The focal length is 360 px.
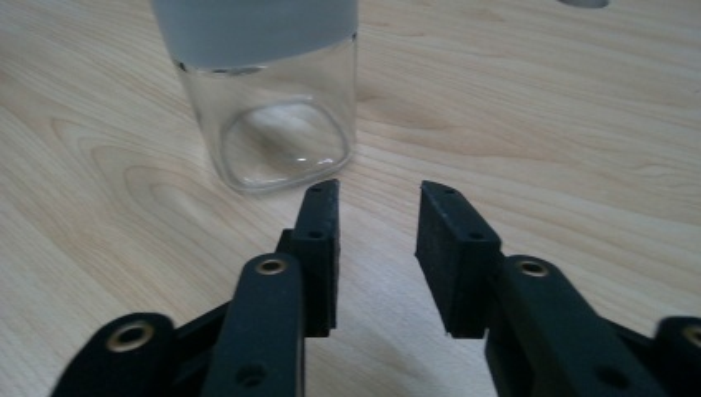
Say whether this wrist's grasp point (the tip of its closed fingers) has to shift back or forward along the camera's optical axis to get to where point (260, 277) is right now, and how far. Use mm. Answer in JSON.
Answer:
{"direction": "back", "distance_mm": 45}

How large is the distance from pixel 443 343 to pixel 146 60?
0.900ft

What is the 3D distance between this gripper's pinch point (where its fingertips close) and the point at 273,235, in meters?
0.066

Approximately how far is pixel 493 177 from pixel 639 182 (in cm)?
7.4

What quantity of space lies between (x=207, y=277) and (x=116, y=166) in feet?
0.303

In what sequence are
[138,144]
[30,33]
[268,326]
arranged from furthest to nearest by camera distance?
[30,33]
[138,144]
[268,326]

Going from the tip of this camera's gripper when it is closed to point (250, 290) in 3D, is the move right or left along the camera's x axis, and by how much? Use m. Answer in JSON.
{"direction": "left", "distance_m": 0.026}

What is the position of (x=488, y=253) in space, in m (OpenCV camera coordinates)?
(0.028, 0.011, 0.073)

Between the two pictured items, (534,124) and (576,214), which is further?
(534,124)

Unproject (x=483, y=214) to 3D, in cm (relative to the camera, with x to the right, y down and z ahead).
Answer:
(6.3, 0.8, 16.9)

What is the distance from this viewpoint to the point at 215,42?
123mm

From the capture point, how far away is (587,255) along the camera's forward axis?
0.154 meters

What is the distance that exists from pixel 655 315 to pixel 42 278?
0.804 feet

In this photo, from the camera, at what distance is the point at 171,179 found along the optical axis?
184 mm

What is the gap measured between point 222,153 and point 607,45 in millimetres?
298

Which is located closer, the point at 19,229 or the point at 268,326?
the point at 268,326

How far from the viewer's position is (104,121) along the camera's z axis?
0.707 feet

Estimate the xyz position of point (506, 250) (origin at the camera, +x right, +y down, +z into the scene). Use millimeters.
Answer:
(68, 23, 156)

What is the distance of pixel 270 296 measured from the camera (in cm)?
6.2

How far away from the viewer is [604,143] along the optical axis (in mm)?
203

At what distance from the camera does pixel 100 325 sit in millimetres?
134

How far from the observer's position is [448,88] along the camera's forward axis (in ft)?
0.780

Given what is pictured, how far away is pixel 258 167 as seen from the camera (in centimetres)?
18.5

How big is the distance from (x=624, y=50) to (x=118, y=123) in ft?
1.180

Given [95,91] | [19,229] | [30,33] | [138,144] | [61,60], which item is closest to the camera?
[19,229]

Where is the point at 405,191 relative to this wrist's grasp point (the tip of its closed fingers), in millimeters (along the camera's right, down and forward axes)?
(19, -10, 66)

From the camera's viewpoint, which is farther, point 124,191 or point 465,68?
point 465,68
